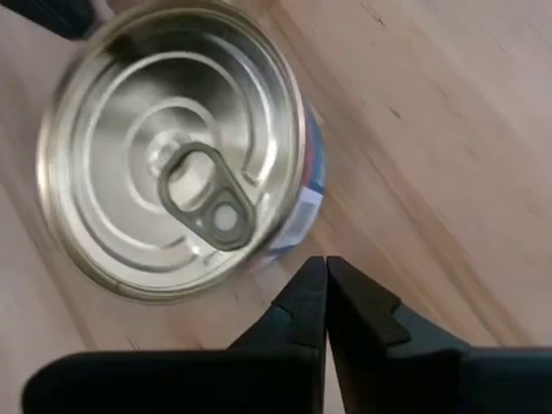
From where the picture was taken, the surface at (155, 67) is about 0.11 metres away.
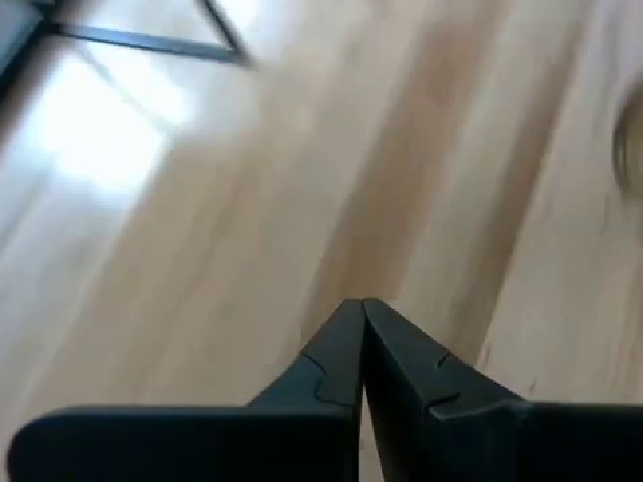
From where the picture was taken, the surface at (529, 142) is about 0.22 metres away.
